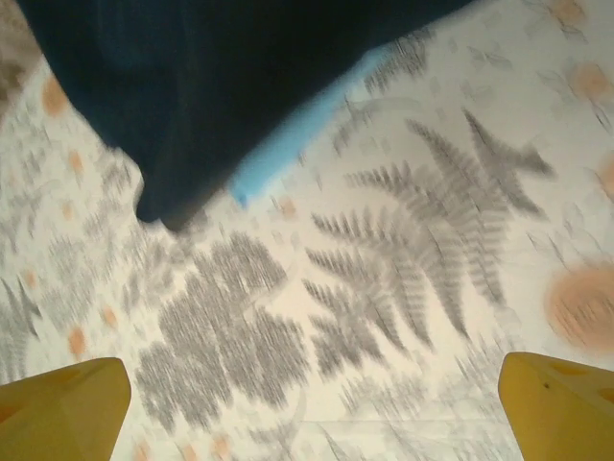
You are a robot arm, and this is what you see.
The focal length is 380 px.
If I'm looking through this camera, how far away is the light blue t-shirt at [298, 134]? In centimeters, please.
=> 20 cm.
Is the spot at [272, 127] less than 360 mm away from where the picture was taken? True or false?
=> True.
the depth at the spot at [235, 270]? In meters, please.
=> 0.24 m.
